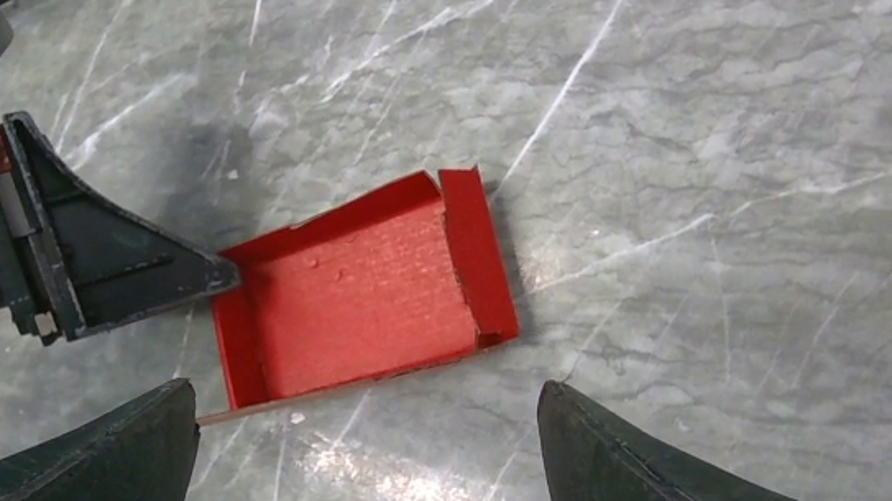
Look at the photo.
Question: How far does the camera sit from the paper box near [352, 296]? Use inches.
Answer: 12.8in

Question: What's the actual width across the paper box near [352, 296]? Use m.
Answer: 0.084m

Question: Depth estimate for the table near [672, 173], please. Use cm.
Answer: 27.1cm

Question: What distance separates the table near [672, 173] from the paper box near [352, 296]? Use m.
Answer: 0.156m

